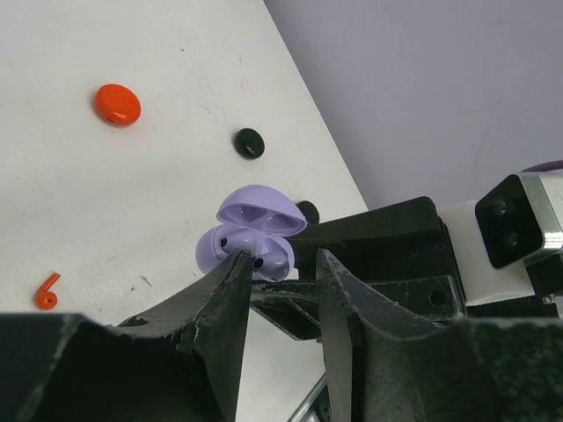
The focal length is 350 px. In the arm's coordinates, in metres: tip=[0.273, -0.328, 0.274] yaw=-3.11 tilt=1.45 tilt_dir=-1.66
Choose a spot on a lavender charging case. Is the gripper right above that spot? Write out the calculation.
Lavender charging case: at (257, 215)
Where the gripper would land: (259, 265)
Offset right in the image: about -0.008 m
Offset up in the image: about 0.020 m
Image right, in the arm's axes = (cos(yaw), sin(yaw)) = (cos(-3.11), sin(-3.11)) = (-1.000, -0.032)
Image up, in the arm's axes = (-sin(yaw), cos(yaw)) = (0.032, -1.000)
Move = offset right * image right + offset up * image up = -0.008 * (-1.000, -0.032) + 0.020 * (0.032, -1.000) = (0.009, -0.020) m
Target = tip + move = (0.273, -0.328) + (0.009, -0.020) = (0.282, -0.348) m
Distance to move = sqrt(0.009^2 + (-0.020)^2) = 0.022 m
Lined up (within 0.02 m)? 0.022 >= 0.02, so no
